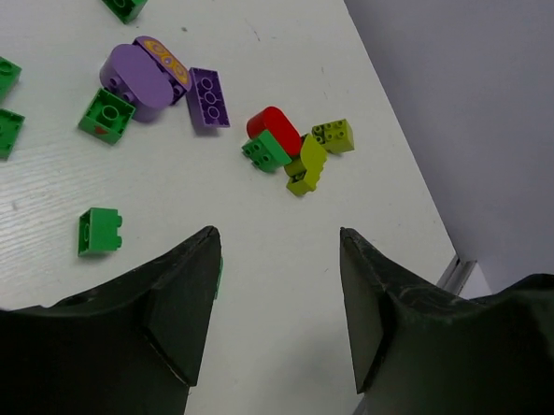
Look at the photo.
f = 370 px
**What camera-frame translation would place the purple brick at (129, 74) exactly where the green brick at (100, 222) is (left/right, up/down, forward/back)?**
Left: 0.00 m, down: 0.12 m and back: 0.04 m.

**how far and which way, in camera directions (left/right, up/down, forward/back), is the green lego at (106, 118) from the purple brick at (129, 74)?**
Left: 0.01 m, down: 0.04 m and back: 0.01 m.

